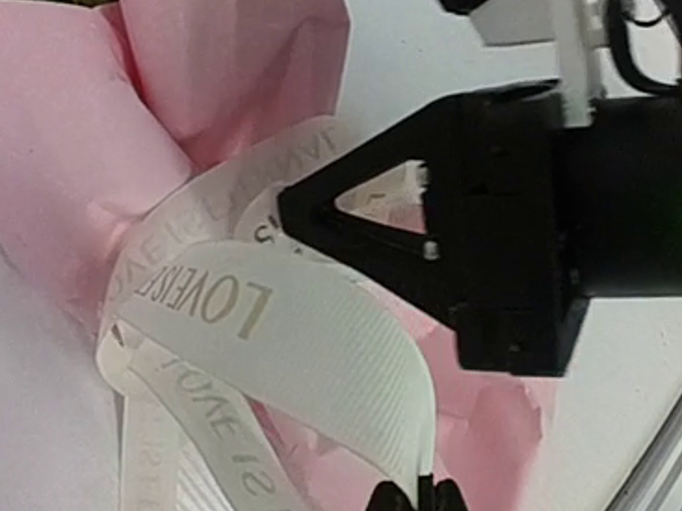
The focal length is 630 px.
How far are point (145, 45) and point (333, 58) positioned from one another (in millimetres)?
73

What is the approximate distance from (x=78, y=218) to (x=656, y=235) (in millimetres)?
190

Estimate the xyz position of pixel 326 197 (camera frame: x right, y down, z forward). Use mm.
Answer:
(-4, -17, 183)

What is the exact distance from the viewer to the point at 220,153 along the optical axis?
242 mm

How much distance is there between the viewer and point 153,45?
0.22 meters

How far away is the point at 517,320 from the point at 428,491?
0.210 feet

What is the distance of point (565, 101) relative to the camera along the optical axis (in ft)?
0.46

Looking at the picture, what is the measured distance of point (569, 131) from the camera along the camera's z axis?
0.467ft

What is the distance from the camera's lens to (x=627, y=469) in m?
0.37

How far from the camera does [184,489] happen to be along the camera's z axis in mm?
251

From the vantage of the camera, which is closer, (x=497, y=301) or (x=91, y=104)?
(x=497, y=301)

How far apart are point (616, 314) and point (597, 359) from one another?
0.134ft

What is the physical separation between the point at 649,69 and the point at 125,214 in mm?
489

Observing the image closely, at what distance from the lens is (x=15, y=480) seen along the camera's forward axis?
0.722ft

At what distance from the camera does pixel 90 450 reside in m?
0.24

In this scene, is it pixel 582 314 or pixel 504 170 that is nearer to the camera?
pixel 504 170

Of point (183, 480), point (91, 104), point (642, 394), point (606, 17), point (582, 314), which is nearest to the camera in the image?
point (606, 17)

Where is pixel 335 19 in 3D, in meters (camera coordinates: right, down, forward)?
(-0.003, -0.091, 0.235)

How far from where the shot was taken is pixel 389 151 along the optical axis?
0.529ft

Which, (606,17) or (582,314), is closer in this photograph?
(606,17)

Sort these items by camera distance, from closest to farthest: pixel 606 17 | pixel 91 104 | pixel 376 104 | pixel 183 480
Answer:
pixel 606 17
pixel 91 104
pixel 183 480
pixel 376 104

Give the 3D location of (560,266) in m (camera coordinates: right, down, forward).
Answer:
(0.050, 0.003, 0.139)

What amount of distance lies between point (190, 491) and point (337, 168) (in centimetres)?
15.9
